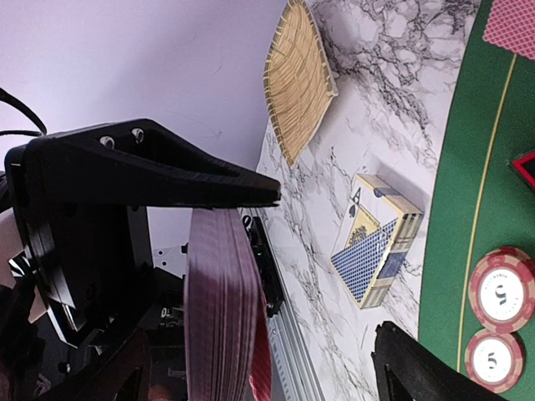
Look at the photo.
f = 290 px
gripper centering move for the red chip at pixel (502, 281):
right: 0.116 m; up: 0.007 m
approach-axis distance from the gripper tips to the red chip at pixel (502, 281):
0.011 m
